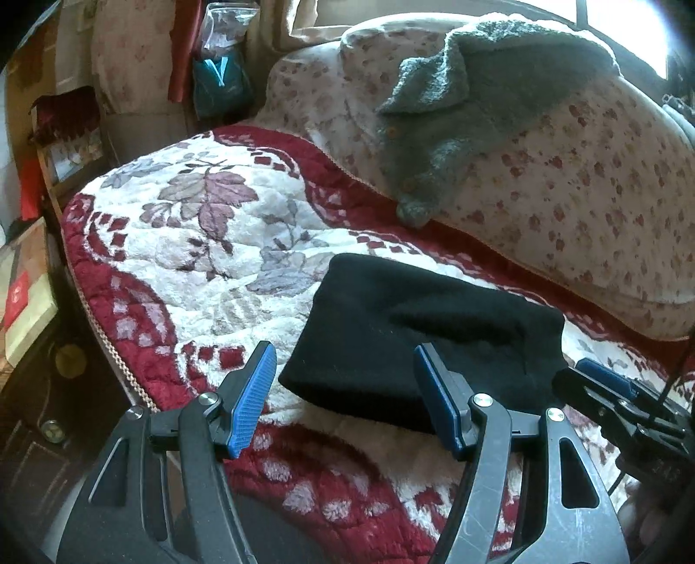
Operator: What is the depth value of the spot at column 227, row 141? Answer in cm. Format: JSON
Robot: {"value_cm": 47.4}
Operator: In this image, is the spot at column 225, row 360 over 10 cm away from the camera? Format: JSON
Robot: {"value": true}
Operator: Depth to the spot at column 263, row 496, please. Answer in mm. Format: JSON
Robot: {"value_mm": 154}
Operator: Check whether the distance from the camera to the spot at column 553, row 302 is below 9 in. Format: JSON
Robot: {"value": false}
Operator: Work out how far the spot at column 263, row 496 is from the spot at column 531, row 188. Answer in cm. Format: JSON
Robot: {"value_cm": 59.5}
